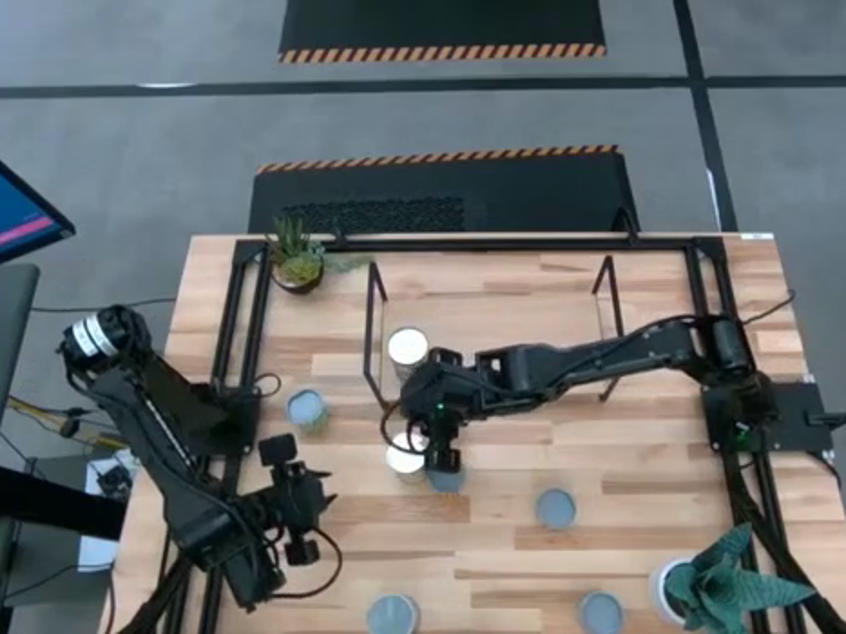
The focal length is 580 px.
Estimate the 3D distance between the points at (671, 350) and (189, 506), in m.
0.58
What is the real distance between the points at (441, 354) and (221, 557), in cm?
38.3
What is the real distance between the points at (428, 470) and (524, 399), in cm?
18.6
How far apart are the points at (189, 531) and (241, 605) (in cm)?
12.5
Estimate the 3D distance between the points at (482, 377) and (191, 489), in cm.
36.2
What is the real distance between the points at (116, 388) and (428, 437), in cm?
39.3
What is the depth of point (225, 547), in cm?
69.4
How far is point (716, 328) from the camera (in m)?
0.71
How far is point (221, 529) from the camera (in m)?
0.66
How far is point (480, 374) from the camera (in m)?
0.72
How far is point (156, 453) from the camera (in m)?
0.65
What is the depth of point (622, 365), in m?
0.68
